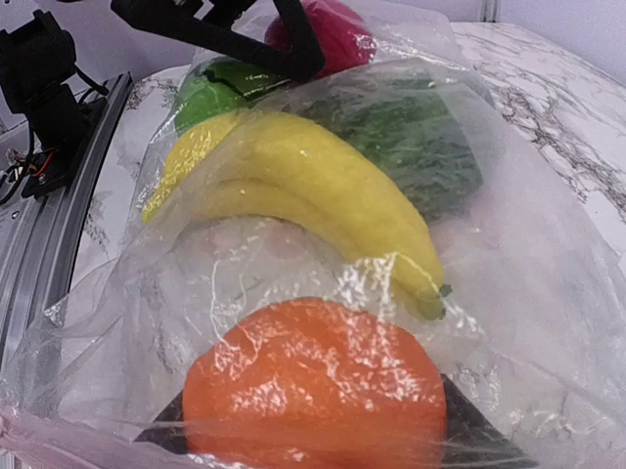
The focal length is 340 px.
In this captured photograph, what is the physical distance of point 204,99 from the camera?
0.19 metres

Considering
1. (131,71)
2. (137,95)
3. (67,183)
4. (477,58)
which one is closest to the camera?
(67,183)

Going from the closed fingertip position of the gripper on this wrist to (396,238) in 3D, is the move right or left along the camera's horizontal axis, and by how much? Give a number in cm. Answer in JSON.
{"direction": "right", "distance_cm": 3.5}

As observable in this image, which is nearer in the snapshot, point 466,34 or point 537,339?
point 537,339

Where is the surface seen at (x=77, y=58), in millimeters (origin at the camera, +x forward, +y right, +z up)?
(440, -395, 302)

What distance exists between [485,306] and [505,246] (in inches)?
1.71

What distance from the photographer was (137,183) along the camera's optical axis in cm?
24.7

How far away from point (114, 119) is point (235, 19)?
259mm

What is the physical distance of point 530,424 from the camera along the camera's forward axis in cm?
10.7

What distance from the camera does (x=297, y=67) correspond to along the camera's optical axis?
12.9 cm

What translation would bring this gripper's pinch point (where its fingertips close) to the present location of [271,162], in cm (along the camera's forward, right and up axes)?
(4.4, -1.5, 8.0)

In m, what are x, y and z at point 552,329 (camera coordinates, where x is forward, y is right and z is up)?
(0.133, 0.124, -0.049)

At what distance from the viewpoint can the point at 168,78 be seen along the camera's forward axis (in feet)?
1.35

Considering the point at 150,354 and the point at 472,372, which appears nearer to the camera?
the point at 472,372

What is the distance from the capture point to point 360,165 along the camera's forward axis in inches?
5.20

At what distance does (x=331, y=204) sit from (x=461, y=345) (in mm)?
88

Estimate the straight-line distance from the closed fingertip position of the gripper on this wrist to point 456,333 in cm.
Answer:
8.6

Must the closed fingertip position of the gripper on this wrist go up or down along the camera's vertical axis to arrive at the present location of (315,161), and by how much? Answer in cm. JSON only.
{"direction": "up", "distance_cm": 7.9}

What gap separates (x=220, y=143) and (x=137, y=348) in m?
0.11

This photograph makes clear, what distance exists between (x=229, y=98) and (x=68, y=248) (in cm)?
16.2

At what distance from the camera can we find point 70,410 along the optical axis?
0.13 m

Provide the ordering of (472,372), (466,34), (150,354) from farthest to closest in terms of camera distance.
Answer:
(466,34) → (150,354) → (472,372)

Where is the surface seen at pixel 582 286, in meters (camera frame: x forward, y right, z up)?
(0.144, 0.156, -0.031)

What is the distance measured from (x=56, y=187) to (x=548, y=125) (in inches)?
18.61

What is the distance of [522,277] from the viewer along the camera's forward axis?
0.508 ft

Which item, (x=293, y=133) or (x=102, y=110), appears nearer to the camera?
(x=293, y=133)

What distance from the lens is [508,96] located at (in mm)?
286
